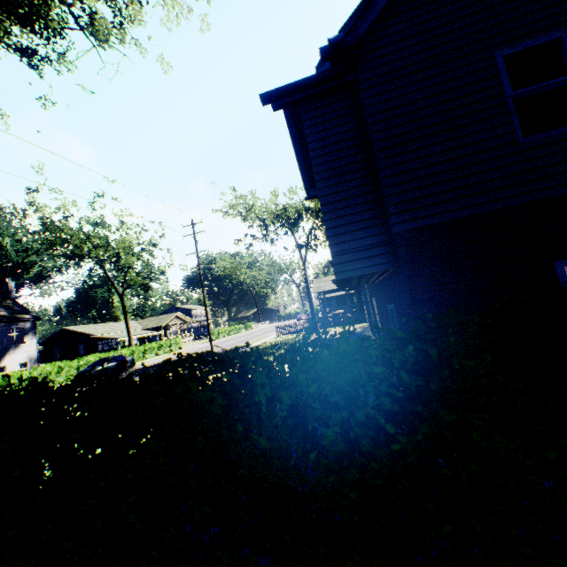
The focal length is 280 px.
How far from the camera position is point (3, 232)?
170ft

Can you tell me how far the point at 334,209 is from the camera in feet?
18.4

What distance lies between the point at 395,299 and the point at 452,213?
2.16 meters

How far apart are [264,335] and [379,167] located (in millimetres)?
36524

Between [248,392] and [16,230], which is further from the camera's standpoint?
[16,230]

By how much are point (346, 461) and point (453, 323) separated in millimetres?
1362

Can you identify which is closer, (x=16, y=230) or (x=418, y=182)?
(x=418, y=182)

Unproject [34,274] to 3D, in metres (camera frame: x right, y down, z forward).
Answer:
(-54.54, -2.03, 62.00)

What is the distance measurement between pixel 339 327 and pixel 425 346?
2936 centimetres

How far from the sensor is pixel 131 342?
3728 cm

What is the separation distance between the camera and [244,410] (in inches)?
63.6

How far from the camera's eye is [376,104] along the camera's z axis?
5.00m

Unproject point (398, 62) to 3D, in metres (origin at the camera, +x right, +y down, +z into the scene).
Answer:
(2.01, -3.86, 4.96)

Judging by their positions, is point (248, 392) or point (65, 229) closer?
point (248, 392)

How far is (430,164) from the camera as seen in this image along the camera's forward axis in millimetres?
4734

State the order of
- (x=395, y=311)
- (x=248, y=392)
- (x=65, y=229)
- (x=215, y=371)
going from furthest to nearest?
(x=65, y=229)
(x=395, y=311)
(x=215, y=371)
(x=248, y=392)

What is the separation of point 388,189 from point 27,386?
19.0ft

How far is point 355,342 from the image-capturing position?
2.07 meters

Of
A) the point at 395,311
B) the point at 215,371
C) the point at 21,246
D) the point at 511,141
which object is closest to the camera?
the point at 215,371

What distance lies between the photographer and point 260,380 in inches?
66.2

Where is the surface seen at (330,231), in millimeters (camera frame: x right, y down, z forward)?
(935, -1022, 5590)

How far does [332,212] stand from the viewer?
5.61 metres

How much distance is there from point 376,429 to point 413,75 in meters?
5.77
